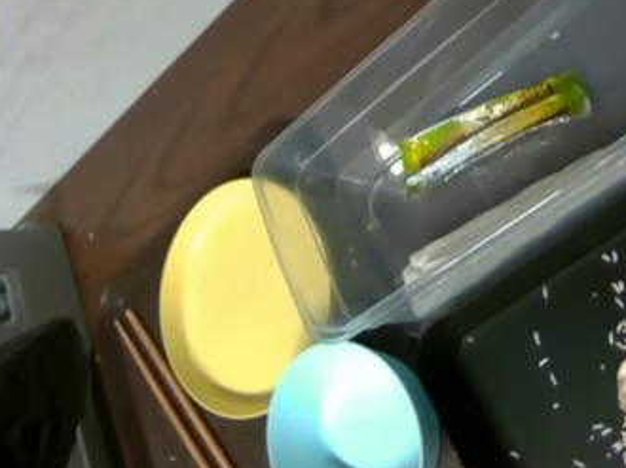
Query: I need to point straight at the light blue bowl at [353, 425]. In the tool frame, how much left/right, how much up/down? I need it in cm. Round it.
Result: Left by 2 cm and down by 28 cm.
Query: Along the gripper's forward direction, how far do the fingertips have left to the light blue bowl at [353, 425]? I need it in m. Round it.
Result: 0.24 m.
